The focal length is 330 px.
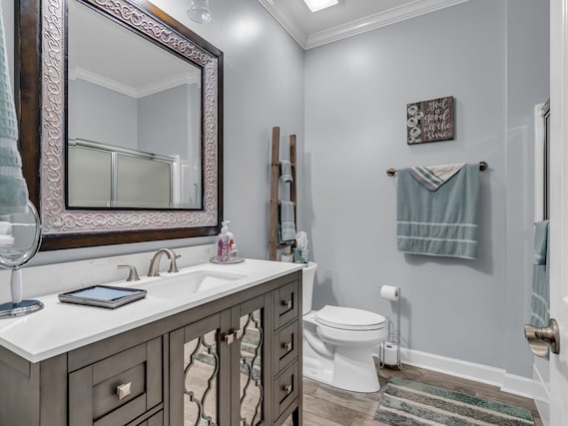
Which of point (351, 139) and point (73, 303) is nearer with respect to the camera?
point (73, 303)

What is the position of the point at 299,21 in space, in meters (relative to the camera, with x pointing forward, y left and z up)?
(2.63, -0.13, 1.54)

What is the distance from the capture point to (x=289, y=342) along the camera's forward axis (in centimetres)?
156

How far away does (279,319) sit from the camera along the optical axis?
145 centimetres

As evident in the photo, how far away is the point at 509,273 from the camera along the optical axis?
6.90 feet

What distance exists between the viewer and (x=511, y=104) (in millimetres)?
2086

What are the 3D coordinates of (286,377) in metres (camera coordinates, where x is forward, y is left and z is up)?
(1.53, -0.01, -0.77)

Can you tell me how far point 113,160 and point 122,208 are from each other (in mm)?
196

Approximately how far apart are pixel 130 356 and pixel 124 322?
0.09 meters

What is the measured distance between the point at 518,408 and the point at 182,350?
2.06 meters

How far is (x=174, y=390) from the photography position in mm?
916

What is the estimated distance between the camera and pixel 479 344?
225cm

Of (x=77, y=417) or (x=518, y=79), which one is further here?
(x=518, y=79)

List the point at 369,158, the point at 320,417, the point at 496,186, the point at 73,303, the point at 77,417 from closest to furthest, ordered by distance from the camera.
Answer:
the point at 77,417 → the point at 73,303 → the point at 320,417 → the point at 496,186 → the point at 369,158

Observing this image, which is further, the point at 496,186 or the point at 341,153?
the point at 341,153

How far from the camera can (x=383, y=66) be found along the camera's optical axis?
8.41ft

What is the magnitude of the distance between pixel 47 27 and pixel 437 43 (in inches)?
93.7

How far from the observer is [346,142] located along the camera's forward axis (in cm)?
271

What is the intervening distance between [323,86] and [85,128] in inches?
82.4

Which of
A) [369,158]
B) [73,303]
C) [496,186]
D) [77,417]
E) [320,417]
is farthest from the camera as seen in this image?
[369,158]

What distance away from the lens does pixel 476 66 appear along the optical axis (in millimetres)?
2257

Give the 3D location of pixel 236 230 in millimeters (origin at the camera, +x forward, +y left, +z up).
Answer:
(2019, 297, -111)

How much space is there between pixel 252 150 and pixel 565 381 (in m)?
1.88
